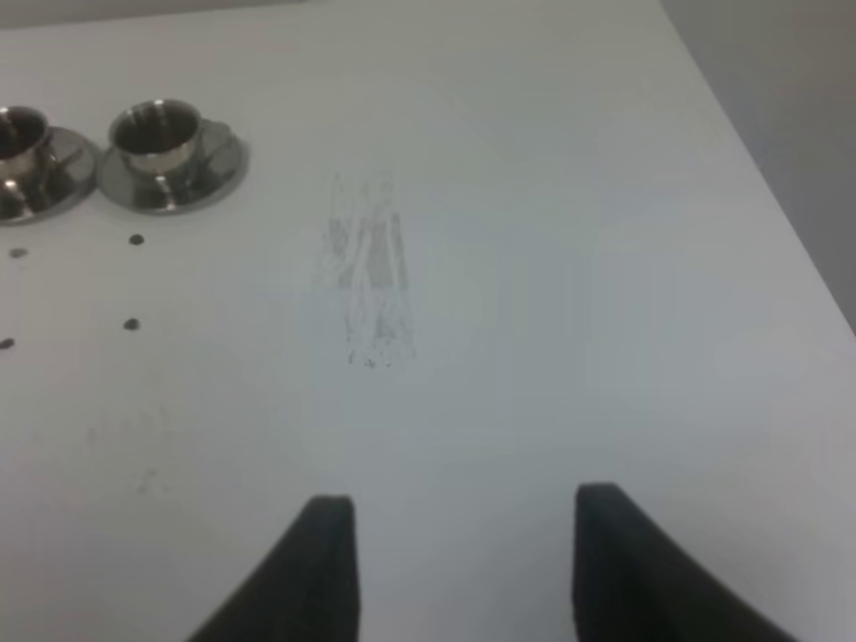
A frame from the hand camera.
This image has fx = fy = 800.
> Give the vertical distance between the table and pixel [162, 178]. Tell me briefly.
Its height is 20 mm.
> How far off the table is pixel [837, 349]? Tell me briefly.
Its height is 0 mm.
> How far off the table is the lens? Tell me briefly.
It's 347 mm up.
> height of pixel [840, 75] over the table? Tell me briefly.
Its height is 43 mm.
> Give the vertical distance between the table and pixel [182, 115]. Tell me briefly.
Its height is 36 mm.
